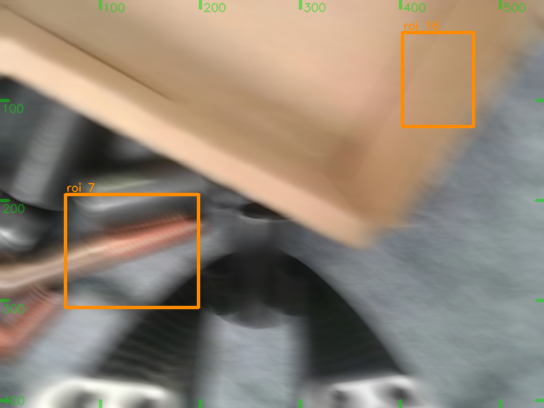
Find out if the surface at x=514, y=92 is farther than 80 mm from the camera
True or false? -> true
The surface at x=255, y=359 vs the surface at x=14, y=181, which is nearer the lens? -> the surface at x=14, y=181
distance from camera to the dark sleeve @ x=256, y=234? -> 106 mm
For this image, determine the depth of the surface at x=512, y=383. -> 139 mm
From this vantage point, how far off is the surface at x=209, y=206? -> 106 mm
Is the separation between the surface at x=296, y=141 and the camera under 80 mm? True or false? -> false
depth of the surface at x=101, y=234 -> 111 mm
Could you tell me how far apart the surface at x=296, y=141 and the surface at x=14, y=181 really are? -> 74 mm
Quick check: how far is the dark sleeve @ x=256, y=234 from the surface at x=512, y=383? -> 112 mm
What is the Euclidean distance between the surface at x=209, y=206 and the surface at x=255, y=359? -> 60 mm
